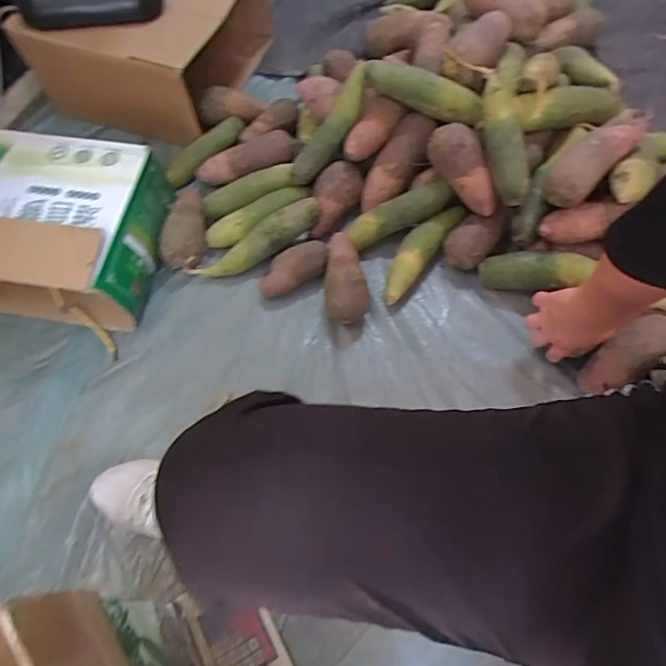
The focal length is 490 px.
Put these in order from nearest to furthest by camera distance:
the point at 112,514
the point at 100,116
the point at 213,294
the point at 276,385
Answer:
the point at 112,514, the point at 276,385, the point at 213,294, the point at 100,116

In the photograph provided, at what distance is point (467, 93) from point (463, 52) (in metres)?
0.06

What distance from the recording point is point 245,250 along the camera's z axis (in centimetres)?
80.5

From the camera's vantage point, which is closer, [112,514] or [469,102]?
[112,514]

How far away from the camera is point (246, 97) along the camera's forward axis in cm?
96.6

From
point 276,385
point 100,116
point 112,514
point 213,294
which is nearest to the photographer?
point 112,514

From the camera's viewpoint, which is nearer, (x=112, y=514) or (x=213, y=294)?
(x=112, y=514)

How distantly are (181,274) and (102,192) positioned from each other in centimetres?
16.8

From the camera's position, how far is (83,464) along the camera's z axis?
69.5 cm

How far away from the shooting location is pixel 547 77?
73.2 cm

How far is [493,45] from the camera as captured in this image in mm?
818

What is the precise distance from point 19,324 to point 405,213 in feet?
2.13

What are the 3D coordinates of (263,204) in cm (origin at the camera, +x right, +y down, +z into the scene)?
(-12.1, -22.2, 85.0)

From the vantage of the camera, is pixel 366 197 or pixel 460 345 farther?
pixel 366 197

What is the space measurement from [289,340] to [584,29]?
0.88m

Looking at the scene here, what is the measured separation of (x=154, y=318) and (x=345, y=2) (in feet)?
2.96

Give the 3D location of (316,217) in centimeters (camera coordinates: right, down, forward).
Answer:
(-2.7, -18.9, 80.7)

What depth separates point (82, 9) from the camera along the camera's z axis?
84.4cm

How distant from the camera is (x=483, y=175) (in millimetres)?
745

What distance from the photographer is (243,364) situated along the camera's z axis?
0.74 m

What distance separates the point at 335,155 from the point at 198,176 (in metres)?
0.25

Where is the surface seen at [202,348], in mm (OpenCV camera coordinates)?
(-201, 24, 760)

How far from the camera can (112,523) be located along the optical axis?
0.64 metres
